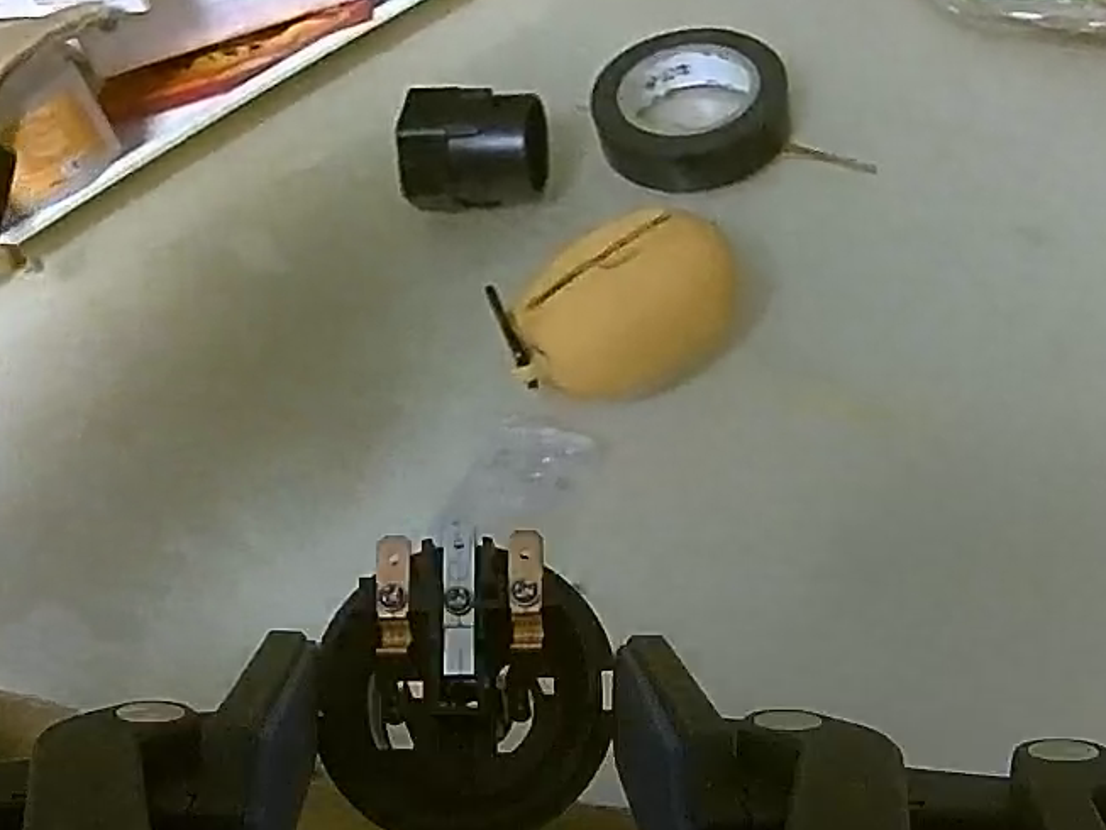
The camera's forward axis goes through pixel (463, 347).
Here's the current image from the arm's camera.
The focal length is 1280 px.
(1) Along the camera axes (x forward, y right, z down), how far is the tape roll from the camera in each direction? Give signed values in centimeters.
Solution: [46.0, 8.1, -9.3]
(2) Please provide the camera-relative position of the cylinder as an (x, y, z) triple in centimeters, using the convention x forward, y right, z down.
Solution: [43.1, 0.1, -7.2]
